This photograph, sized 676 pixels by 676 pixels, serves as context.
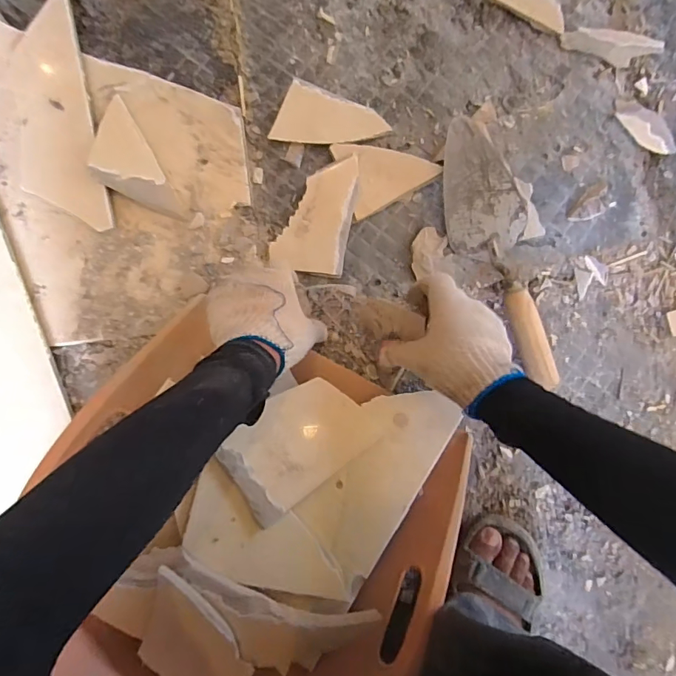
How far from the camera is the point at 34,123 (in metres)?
0.527

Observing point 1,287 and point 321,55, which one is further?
point 321,55

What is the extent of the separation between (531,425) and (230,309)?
29.5 centimetres

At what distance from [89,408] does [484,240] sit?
0.481 m

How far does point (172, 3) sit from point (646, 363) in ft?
2.443

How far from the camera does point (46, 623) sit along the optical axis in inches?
9.72

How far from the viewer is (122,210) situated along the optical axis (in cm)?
54.3

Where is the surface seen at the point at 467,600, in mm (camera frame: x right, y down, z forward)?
(128, 261, 454)

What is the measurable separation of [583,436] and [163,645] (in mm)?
419

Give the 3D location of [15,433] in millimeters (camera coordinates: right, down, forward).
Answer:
(-374, 110, 514)

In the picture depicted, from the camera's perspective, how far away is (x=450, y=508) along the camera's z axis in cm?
49.4

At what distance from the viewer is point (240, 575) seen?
0.436 meters

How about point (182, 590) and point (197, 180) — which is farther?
point (197, 180)

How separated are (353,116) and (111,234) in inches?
12.96

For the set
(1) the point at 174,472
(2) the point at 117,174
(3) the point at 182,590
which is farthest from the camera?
(2) the point at 117,174

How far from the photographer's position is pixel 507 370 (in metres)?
0.416

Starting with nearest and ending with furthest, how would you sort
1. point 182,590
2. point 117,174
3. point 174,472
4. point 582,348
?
1. point 174,472
2. point 182,590
3. point 117,174
4. point 582,348

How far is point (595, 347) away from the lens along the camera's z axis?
0.567 meters

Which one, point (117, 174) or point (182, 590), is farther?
point (117, 174)

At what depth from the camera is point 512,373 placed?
413mm

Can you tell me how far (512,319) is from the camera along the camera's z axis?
532 mm

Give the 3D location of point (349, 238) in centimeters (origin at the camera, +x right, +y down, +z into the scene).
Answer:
(1.4, -12.3, 56.0)

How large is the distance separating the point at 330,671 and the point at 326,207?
50.6cm
